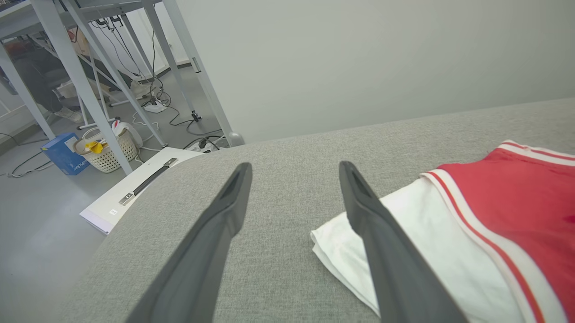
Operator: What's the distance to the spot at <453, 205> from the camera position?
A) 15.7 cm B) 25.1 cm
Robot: A
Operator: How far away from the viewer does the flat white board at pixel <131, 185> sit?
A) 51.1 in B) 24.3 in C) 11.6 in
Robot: B
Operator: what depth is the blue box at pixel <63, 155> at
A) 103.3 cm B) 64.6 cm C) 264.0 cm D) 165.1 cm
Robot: A
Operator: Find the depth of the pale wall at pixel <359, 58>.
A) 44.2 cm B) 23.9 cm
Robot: A
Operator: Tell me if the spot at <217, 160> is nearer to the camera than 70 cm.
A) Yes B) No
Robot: A
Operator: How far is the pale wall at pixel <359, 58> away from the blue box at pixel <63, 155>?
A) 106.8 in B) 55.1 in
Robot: B
